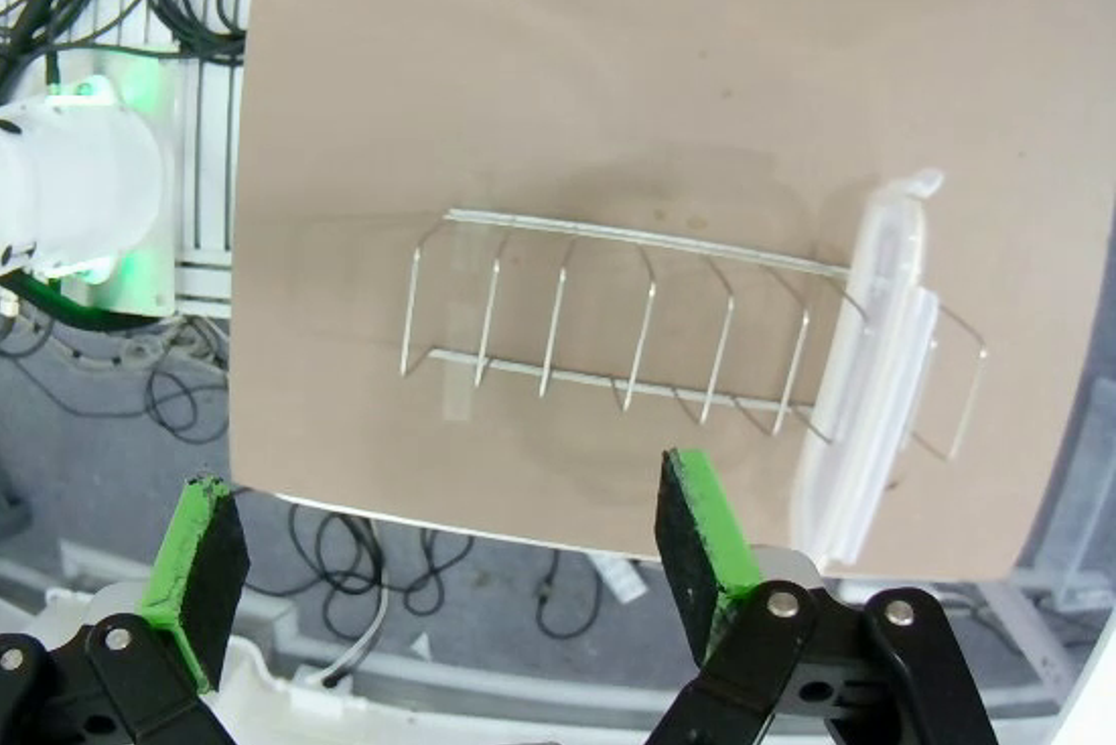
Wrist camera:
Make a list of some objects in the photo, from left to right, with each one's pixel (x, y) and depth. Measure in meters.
metal wire rack: [770, 415]; 0.432 m
white plastic container lid: [869, 394]; 0.275 m

